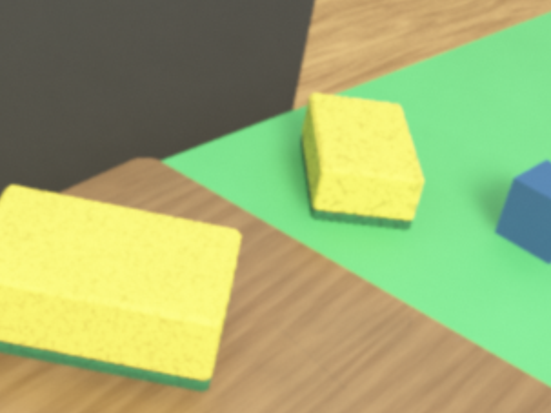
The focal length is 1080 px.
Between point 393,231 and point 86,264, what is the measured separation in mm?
203

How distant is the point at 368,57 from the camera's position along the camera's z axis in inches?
107.60

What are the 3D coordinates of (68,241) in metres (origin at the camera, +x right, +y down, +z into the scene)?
(-0.090, 0.015, 0.469)

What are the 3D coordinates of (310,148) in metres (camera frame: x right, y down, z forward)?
(0.020, -0.033, 0.622)

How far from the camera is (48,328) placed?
45.0 centimetres

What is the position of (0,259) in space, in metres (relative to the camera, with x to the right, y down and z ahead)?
(-0.114, 0.022, 0.451)

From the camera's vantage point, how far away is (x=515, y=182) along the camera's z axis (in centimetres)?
59.6

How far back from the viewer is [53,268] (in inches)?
17.79

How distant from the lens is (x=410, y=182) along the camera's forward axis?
0.58 meters

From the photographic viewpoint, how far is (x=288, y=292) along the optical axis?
20.93 inches

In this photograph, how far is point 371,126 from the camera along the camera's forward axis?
0.62m

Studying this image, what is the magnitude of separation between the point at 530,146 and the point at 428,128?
0.07 metres

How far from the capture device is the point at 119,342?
0.45 metres

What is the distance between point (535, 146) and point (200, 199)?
0.821ft

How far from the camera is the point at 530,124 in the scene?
2.432 ft
